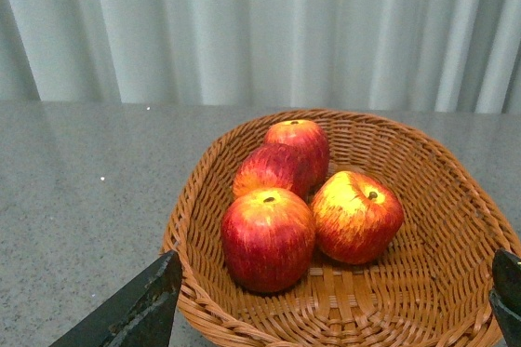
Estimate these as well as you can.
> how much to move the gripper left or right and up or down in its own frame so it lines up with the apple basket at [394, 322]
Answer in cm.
The alignment correction needed for the apple basket at [394, 322] in the end effector's frame is 5.5 cm to the right and 13.5 cm down.
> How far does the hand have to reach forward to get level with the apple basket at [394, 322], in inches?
That'd be 3.4 in.
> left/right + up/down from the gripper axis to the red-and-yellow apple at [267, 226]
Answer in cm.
The gripper should go 2.8 cm to the left and 7.6 cm down.
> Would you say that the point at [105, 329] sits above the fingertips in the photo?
No.
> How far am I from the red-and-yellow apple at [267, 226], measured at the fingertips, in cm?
Something like 13.9 cm.
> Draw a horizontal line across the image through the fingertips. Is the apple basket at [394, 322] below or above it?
The apple basket at [394, 322] appears below the fingertips in the image.
